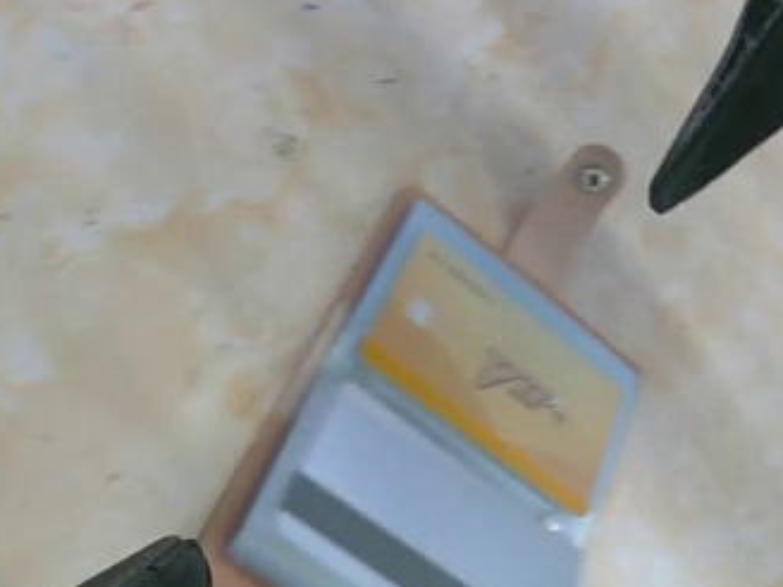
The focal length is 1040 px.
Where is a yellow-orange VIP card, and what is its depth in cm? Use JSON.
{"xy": [471, 342], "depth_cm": 30.7}
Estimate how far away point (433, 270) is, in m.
0.31
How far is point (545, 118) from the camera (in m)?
0.40
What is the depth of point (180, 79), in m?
0.29
